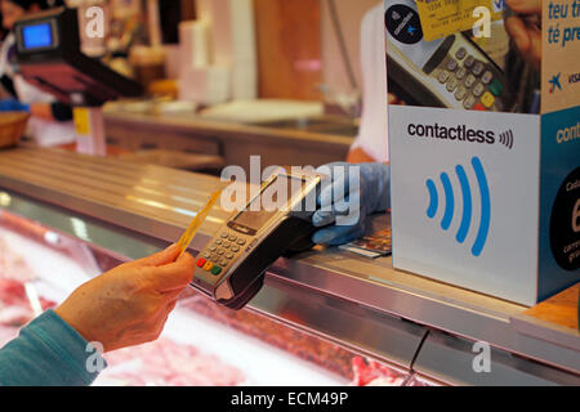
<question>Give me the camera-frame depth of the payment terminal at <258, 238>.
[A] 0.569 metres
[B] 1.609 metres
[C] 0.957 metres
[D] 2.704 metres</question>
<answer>C</answer>
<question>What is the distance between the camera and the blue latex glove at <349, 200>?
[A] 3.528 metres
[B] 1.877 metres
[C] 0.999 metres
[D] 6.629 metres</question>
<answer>C</answer>
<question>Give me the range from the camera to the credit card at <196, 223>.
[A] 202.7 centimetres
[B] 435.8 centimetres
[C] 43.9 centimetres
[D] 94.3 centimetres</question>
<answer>D</answer>
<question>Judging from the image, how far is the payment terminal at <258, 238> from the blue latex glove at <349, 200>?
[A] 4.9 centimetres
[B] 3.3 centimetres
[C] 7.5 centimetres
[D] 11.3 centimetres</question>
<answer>D</answer>
